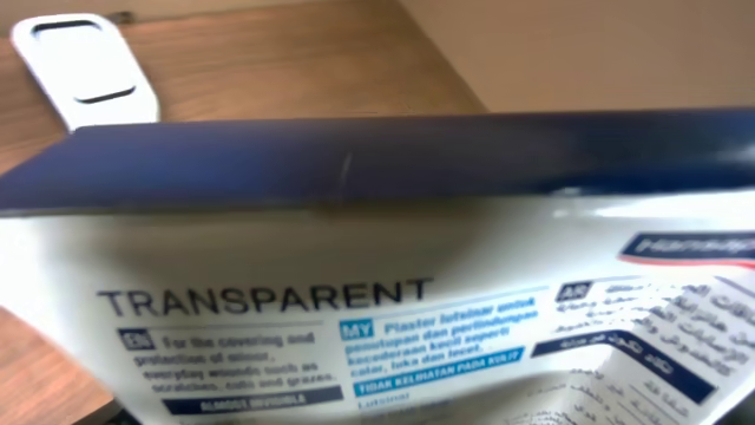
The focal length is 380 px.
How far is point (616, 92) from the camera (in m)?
0.73
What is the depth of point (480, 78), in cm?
91.3
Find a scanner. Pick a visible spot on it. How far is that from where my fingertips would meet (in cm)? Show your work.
Where the fingertips would meet: pixel (376, 348), depth ≈ 9.5 cm
Scanner: pixel (83, 64), depth ≈ 39.3 cm
Ahead = object depth - fingertip depth = 39.3 - 9.5 = 29.8 cm
Right of the fingertips ≈ -30.8 cm
Down from the fingertips ≈ -18.9 cm
Distance = √(ahead² + right² + down²) = √(29.8² + (-30.8)² + (-18.9)²) = 46.8 cm
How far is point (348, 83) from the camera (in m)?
0.72
